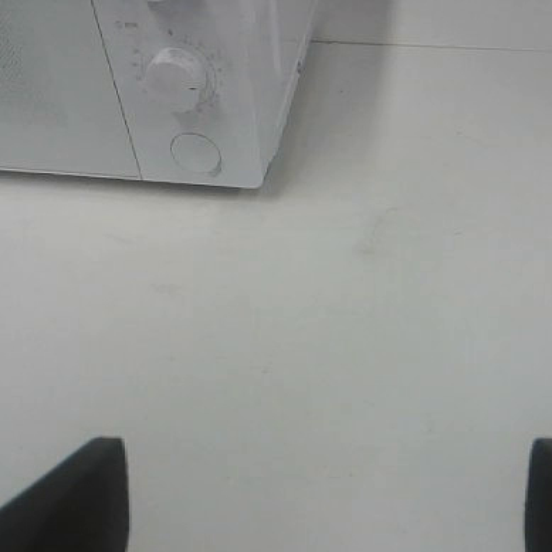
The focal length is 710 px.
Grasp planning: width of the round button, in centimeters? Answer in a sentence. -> The real width of the round button is roughly 3.7 cm.
